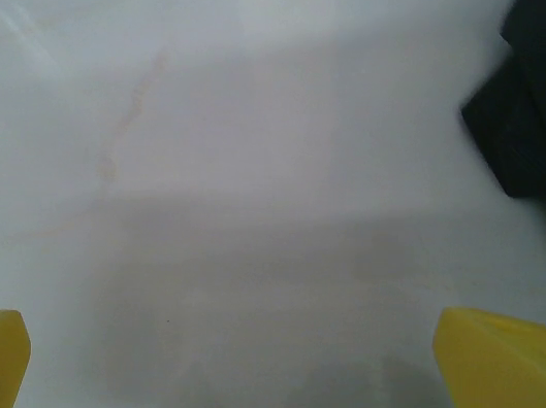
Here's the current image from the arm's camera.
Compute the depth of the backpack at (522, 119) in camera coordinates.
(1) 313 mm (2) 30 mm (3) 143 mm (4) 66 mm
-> (3) 143 mm
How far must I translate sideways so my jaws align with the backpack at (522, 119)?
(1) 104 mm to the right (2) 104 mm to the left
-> (1) 104 mm to the right
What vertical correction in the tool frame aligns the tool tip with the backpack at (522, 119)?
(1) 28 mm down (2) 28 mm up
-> (2) 28 mm up
